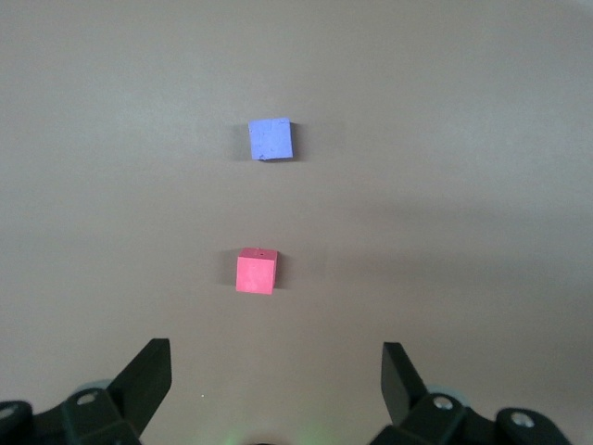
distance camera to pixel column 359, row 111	59.0 cm.
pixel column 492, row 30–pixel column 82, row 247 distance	78.3 cm.
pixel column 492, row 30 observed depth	56.4 cm.
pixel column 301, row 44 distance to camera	57.2 cm.
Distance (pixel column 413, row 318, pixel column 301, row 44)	51.0 cm.
